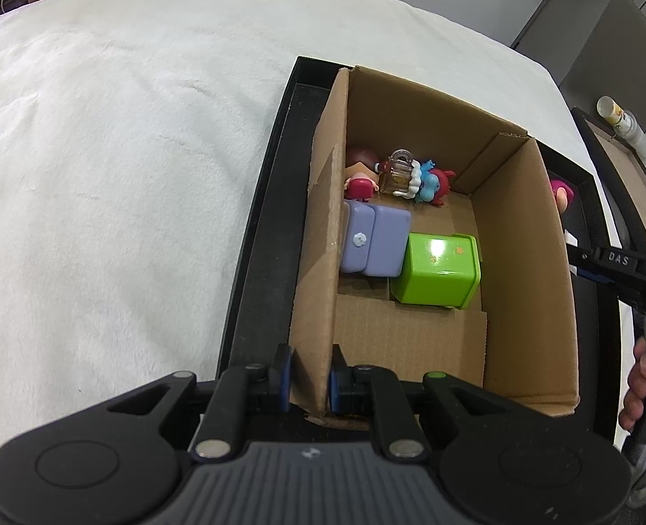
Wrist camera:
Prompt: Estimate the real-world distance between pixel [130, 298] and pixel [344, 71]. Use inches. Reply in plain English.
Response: In the real scene, pixel [130, 298] and pixel [344, 71] are separated by 7.2 in, point to point.

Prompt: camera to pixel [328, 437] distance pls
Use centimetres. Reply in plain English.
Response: Pixel [328, 437] sits 17.5 cm from the camera.

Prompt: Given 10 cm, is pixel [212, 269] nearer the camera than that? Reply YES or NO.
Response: NO

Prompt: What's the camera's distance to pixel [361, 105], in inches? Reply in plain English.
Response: Pixel [361, 105] has a depth from the camera of 7.5 in.

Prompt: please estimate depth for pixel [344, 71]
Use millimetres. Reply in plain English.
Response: The depth of pixel [344, 71] is 165 mm.

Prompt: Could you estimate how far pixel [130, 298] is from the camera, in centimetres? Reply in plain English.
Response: Pixel [130, 298] appears at a camera distance of 17.8 cm.

